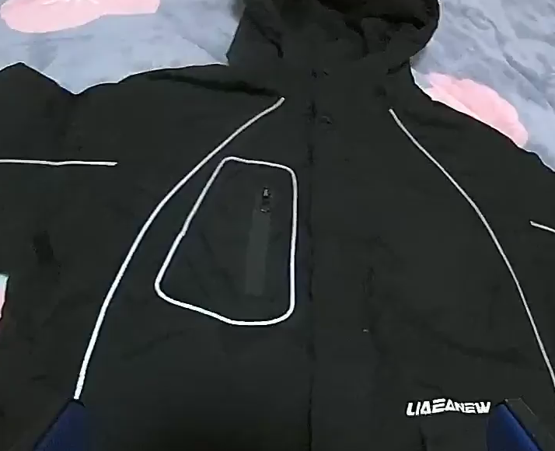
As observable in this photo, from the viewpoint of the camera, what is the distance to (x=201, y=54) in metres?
0.559

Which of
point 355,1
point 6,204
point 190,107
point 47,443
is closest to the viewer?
point 47,443

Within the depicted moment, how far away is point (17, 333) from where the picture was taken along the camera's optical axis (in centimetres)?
31.8

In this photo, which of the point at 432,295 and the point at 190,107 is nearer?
the point at 432,295

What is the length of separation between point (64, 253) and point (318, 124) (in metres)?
0.283

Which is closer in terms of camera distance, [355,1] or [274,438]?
[274,438]

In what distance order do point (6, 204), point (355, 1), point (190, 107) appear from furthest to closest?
point (355, 1) > point (190, 107) > point (6, 204)

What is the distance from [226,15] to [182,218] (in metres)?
0.352

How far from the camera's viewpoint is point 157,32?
57.6cm

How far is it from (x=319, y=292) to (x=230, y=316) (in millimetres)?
75

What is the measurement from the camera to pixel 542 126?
589 millimetres

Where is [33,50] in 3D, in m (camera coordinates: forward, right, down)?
(0.531, -0.314, -0.229)

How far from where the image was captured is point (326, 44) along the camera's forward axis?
56.1 cm

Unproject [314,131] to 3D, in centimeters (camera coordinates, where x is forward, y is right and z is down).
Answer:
(48.8, 3.8, -9.8)

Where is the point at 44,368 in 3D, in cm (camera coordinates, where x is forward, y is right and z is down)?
(30.8, -17.1, 10.1)

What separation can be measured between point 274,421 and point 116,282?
0.161 meters

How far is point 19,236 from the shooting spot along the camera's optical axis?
14.42 inches

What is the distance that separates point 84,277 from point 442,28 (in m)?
0.628

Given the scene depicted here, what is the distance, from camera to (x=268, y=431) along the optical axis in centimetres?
31.3

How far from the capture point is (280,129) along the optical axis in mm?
487

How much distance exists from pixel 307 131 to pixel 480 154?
0.201m

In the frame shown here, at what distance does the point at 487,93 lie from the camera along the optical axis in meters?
0.607

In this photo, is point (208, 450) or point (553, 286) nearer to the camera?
point (208, 450)
